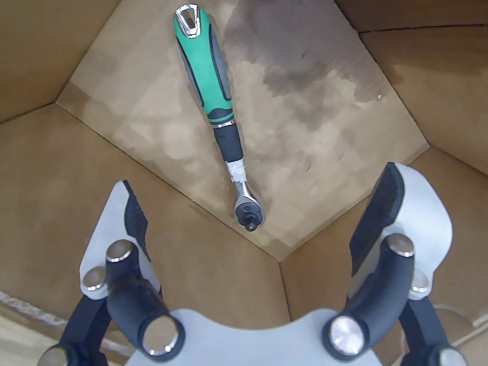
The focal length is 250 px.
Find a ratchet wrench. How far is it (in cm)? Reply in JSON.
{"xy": [206, 74], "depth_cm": 18.5}
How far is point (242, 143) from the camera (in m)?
0.24
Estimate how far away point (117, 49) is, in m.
0.20
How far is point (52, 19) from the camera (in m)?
0.13
